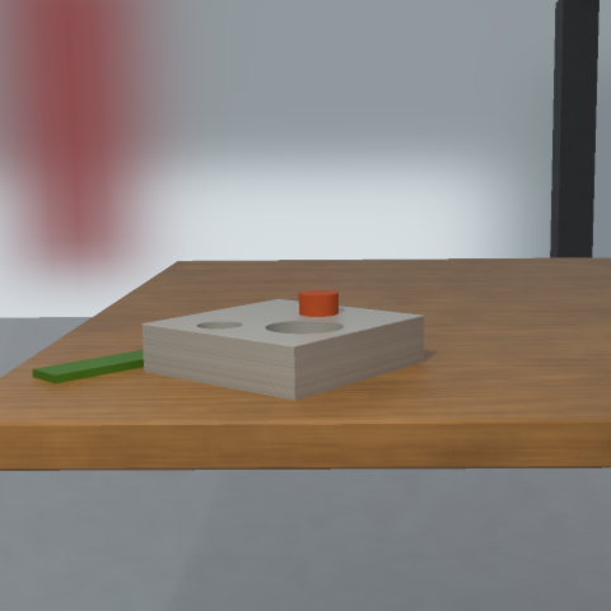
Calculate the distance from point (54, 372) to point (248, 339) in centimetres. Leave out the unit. 15
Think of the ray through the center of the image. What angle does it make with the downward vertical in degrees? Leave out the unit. 81
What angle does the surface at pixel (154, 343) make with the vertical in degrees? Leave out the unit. 0
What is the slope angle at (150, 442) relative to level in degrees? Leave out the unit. 90
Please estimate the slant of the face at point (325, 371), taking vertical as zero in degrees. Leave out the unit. 0
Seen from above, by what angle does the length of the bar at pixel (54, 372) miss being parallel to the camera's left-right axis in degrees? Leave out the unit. 44
